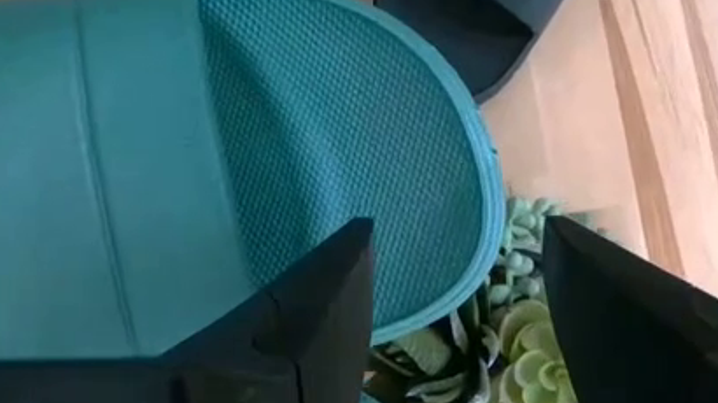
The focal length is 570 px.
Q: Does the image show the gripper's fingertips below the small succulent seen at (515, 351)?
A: no
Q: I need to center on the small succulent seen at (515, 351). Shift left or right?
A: right
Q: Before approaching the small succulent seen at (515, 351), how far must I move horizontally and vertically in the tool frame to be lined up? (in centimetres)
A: right 3.1 centimetres, down 10.3 centimetres
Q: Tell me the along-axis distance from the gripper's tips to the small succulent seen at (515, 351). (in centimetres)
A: about 8.9 centimetres
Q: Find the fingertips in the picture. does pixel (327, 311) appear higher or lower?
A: lower
